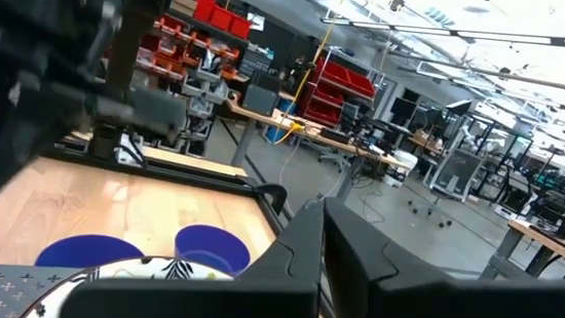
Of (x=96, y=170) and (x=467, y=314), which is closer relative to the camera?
(x=467, y=314)

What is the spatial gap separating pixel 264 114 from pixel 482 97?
4.61 metres

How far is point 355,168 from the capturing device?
3.20 metres

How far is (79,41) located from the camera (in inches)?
7.53

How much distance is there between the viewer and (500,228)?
16.080 feet

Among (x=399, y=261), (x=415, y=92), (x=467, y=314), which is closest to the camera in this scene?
(x=467, y=314)

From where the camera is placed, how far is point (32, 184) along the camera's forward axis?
556 mm

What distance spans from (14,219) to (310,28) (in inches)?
211.00

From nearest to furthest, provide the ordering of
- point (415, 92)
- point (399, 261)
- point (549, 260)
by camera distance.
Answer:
point (399, 261)
point (549, 260)
point (415, 92)

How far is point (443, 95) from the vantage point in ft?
18.40

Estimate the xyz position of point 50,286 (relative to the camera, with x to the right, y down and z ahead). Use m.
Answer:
(-0.160, 0.088, 0.228)

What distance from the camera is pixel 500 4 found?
428.1 cm

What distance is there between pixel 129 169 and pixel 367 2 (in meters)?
5.08

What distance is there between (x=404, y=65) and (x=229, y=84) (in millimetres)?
3940

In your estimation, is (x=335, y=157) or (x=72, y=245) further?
(x=335, y=157)

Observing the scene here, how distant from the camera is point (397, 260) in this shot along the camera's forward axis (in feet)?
0.21

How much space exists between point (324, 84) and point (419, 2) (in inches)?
74.12

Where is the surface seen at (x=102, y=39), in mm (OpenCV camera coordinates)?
(-113, -75, 207)

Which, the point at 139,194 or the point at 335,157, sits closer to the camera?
the point at 139,194

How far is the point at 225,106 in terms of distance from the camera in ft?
8.27

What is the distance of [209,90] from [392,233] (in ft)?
7.79

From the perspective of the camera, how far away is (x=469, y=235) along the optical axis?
429.6 cm

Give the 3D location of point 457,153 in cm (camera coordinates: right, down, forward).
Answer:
(232.2, -7.6, 432.7)
